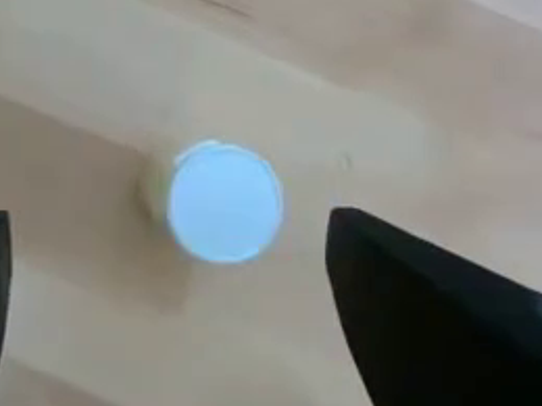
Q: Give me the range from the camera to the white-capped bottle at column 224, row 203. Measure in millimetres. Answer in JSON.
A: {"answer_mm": 154}
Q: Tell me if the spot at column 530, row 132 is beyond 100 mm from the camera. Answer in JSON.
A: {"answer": true}
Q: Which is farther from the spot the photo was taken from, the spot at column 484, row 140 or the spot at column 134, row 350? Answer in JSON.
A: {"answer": "spot at column 484, row 140"}
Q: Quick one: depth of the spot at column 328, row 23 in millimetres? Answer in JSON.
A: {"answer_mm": 227}
